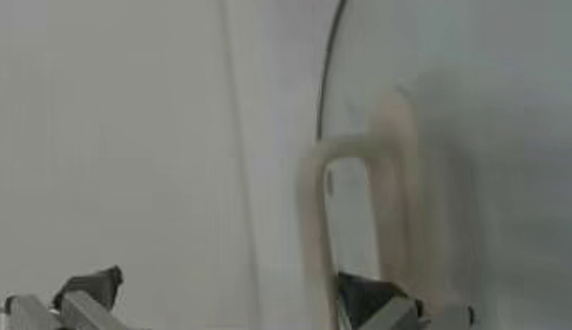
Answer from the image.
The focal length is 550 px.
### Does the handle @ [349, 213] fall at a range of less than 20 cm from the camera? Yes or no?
no

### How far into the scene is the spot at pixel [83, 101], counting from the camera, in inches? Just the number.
18.9

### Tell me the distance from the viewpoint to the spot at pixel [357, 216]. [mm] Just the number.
344

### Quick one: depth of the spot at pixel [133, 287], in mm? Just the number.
484

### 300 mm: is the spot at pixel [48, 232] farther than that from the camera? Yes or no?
yes

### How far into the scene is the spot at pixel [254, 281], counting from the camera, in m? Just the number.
0.515

